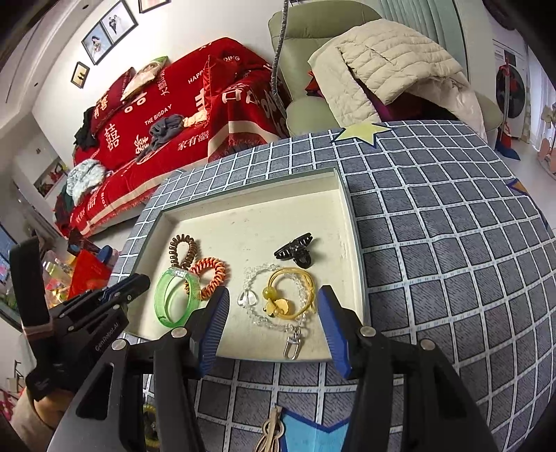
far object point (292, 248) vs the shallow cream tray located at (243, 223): The shallow cream tray located at (243, 223)
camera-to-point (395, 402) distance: 107 millimeters
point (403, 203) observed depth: 216 millimeters
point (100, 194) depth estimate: 1287 millimeters
